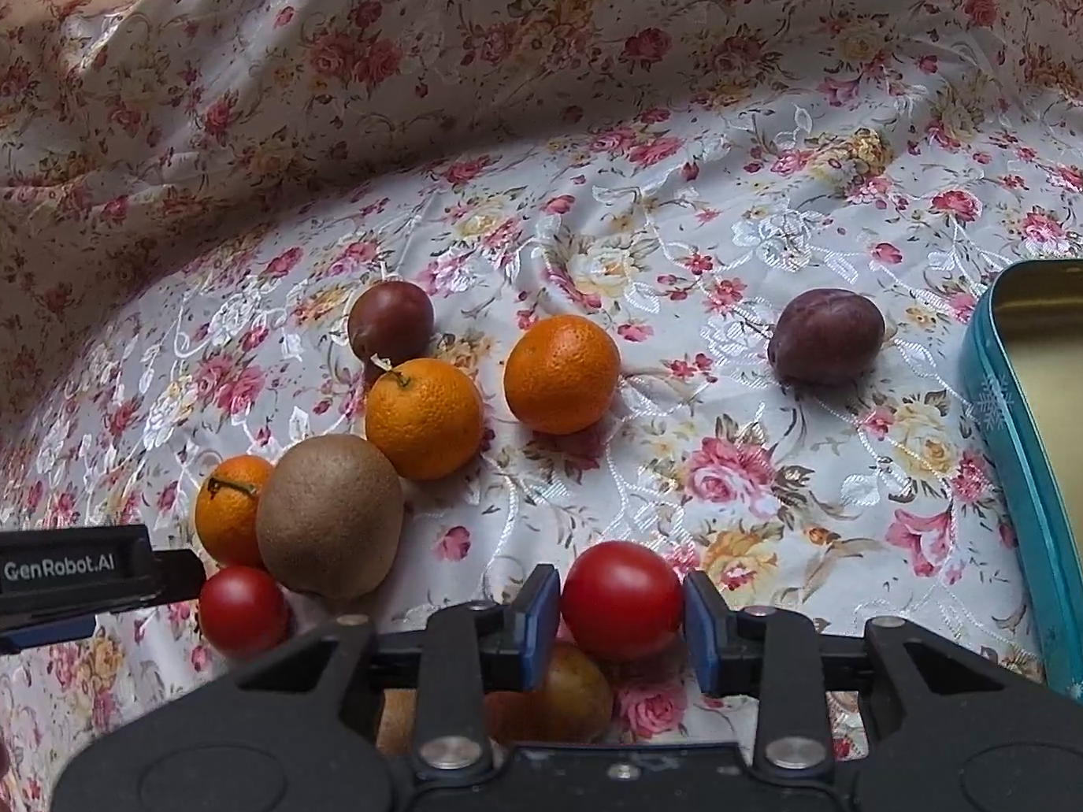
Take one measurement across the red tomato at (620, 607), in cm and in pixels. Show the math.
True span ≈ 2.8 cm
Endpoints: (612, 660), (631, 543)
Span in pixels = √((631 − 612)² + (660 − 543)²) = 119 px
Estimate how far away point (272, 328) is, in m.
0.250
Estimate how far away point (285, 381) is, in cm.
23.3
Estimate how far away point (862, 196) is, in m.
0.247
